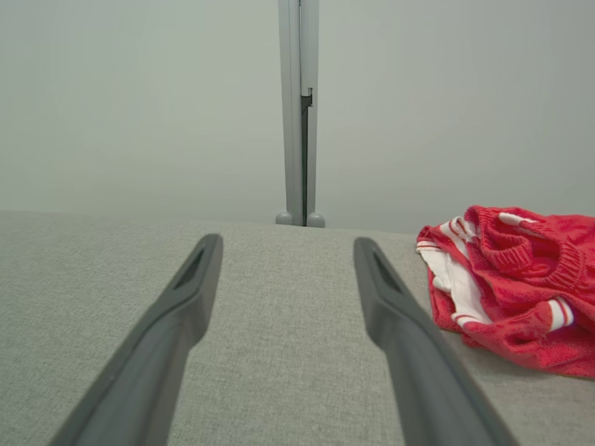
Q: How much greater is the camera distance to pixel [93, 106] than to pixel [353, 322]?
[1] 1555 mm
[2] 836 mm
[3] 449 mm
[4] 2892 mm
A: 3
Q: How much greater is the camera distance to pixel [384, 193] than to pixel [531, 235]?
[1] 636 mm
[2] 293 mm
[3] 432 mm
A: 3
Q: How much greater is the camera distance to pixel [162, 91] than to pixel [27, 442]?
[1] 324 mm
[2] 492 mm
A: 2
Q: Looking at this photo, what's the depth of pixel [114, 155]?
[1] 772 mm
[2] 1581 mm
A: 1
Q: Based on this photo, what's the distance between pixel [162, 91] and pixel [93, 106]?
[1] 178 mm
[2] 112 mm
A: 1
